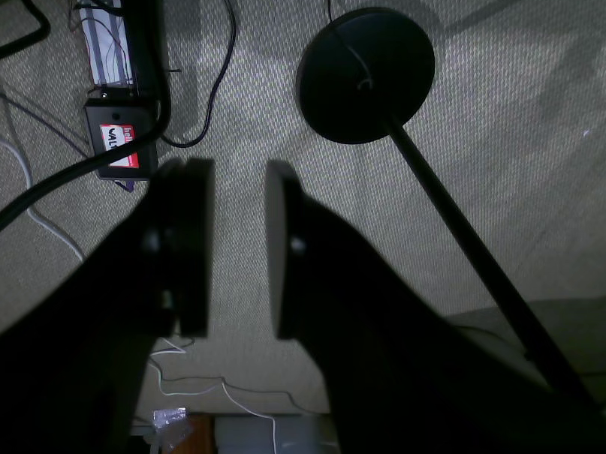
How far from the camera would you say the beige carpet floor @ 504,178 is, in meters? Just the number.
0.716

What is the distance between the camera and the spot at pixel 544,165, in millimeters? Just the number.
712

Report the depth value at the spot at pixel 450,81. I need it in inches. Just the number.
23.3

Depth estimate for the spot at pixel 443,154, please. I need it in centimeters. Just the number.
66.6

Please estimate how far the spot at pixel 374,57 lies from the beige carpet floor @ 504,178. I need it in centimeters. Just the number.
31.7

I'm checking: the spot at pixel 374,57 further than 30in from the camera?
no

